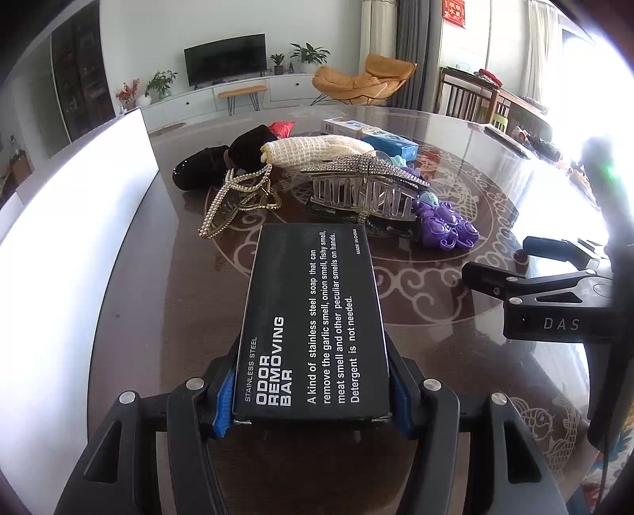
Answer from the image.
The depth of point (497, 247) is 7 in.
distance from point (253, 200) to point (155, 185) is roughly 6 in
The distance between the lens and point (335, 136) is 8 in.
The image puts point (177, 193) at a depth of 9 in.
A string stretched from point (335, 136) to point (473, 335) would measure 8 in.
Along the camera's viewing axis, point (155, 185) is 10 in out.
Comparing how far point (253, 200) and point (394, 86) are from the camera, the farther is point (394, 86).
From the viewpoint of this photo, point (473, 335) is 5 in away.
